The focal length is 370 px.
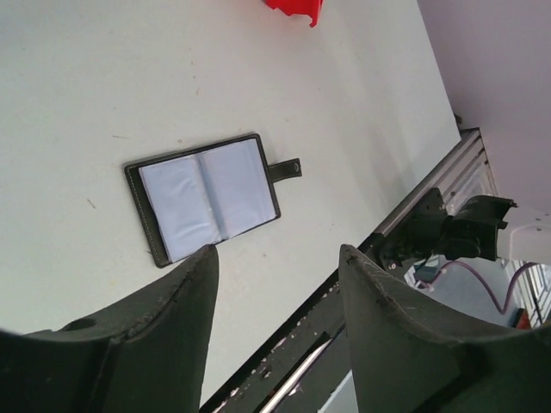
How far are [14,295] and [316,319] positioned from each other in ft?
1.092

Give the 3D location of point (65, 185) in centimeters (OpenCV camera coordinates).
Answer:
(-18.1, -1.8, 32.1)

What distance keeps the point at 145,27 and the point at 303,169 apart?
0.238 meters

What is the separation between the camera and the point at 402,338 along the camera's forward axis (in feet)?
0.233

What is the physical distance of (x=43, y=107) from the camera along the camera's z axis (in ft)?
1.023

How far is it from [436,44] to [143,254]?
0.682m

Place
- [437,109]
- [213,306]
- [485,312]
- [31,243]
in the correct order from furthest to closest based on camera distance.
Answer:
1. [485,312]
2. [437,109]
3. [31,243]
4. [213,306]

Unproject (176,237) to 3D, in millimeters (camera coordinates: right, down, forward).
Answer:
(-98, 30, 368)

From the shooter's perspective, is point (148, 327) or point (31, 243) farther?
point (31, 243)

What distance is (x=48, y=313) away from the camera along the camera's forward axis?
12.24 inches

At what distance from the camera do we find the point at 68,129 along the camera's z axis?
323 millimetres

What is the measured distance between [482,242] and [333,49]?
0.334m

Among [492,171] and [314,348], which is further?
[492,171]

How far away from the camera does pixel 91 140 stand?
33.4cm

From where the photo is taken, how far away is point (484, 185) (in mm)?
769

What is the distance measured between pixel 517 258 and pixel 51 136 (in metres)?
0.538

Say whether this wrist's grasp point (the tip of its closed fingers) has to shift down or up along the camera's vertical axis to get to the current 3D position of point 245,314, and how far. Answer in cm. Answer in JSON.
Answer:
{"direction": "down", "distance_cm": 10.6}

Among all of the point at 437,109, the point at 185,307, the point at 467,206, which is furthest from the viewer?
the point at 437,109

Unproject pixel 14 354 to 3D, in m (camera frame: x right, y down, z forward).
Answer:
(-0.029, 0.016, 0.041)

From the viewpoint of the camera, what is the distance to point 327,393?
489 mm

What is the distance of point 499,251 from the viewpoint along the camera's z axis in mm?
477

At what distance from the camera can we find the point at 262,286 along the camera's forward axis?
439 mm

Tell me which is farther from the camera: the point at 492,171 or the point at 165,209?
the point at 492,171

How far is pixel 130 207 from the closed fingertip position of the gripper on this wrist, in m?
0.246

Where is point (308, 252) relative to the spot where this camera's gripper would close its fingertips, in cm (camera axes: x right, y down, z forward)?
(4.2, 4.2, 33.3)

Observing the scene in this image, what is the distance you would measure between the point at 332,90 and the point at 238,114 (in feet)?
0.529

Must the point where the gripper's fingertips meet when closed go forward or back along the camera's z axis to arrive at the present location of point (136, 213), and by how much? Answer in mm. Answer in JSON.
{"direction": "forward", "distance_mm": 206}
